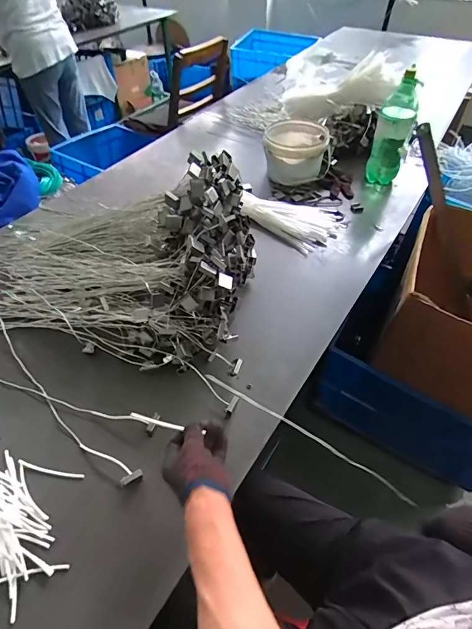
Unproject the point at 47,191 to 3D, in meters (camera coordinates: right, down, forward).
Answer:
(-0.754, -0.491, 1.490)

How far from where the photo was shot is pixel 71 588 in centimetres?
53.7

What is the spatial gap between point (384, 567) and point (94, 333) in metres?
0.65

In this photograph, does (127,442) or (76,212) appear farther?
(76,212)

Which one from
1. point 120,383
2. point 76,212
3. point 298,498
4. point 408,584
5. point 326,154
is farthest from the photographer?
point 326,154

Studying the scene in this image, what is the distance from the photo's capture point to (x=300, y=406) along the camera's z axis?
4.999 feet

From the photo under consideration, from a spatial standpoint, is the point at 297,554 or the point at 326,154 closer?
the point at 297,554

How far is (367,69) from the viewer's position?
1.34m

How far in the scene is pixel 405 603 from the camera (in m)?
0.44

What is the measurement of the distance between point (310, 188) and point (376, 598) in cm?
111.6

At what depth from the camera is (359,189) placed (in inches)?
49.73

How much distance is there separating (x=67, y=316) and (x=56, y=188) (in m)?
0.95

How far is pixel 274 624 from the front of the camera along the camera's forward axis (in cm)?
37.2

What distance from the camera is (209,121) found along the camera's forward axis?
173.3cm

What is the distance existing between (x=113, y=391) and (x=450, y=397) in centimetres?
91.9

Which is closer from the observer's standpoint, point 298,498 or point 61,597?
point 61,597

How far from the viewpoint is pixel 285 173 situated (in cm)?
124.4

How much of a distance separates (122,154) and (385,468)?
199.3 cm

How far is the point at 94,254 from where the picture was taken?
935mm

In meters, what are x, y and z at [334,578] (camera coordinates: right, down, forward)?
(0.137, 0.367, 0.517)

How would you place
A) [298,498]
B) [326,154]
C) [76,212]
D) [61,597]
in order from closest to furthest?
[61,597], [298,498], [76,212], [326,154]

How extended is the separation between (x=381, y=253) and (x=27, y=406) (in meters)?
0.96

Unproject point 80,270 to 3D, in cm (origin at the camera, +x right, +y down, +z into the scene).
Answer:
(-37.3, -10.7, 89.3)
